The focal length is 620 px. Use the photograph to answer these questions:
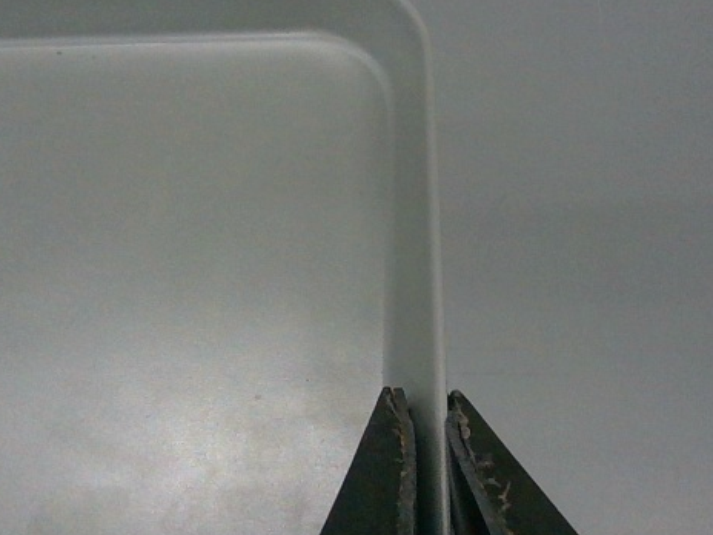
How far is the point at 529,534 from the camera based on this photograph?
0.222 ft

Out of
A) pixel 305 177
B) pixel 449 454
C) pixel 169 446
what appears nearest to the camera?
pixel 449 454

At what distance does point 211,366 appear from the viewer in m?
0.11

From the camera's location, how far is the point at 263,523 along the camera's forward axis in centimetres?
9.8

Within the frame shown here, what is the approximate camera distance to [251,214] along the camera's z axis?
0.13 m

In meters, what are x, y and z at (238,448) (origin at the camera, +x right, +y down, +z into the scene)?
(-0.020, 0.030, 0.103)

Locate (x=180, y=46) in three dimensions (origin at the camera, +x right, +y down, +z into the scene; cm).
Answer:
(-4.3, -5.4, 15.2)

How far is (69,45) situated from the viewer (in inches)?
6.04

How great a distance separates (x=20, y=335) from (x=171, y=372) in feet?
0.10

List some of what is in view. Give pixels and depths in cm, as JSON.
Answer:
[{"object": "tray", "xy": [117, 226], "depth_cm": 12.8}]

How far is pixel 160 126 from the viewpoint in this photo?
14.2 cm

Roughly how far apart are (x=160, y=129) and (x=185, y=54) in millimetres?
23

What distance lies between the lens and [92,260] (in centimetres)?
12.4

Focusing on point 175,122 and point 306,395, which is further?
point 175,122

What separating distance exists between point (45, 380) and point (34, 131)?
6.4cm

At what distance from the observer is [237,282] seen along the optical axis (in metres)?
0.12
